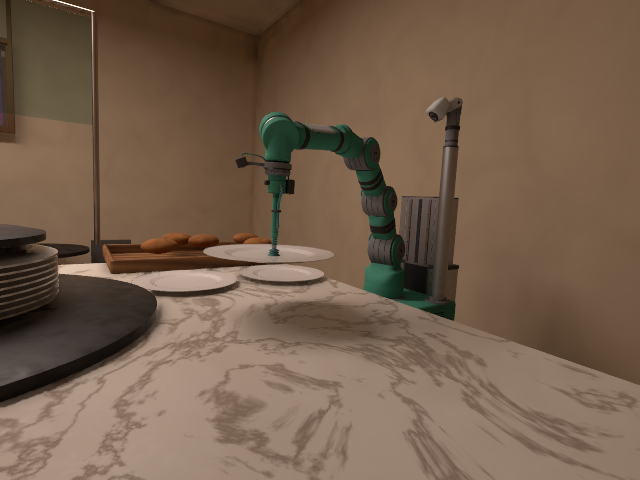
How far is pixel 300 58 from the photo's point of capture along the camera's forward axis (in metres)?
3.607

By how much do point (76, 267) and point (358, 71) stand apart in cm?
244.7

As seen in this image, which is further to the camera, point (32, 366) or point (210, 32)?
point (210, 32)

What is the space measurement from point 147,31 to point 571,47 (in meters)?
3.859

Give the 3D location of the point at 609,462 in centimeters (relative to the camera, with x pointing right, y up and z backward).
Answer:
(33.6, -25.9, -41.6)

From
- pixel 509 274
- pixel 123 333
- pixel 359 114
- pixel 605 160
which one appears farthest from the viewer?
pixel 359 114

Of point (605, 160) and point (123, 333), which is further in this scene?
point (605, 160)

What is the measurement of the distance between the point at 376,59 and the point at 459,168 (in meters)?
1.168

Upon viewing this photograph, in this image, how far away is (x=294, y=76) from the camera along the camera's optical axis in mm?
3711

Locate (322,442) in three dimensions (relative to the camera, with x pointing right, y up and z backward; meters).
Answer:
(0.003, -0.241, -0.426)

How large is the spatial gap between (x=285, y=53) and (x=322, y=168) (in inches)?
59.28

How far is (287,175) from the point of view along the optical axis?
0.872 metres

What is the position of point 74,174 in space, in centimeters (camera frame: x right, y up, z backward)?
(-242.6, 64.7, -353.8)

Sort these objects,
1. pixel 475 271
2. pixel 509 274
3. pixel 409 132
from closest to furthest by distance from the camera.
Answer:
pixel 509 274 → pixel 475 271 → pixel 409 132

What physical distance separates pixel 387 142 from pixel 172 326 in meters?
2.209

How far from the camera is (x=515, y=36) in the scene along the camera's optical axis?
185.2 centimetres

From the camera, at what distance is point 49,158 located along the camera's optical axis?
3.415m

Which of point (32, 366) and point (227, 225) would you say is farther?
point (227, 225)

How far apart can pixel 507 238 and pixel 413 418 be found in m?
1.685

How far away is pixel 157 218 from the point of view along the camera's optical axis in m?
4.008

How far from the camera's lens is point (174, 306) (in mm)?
920

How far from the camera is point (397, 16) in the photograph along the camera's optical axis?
8.274 ft

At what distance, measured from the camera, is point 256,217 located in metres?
4.552
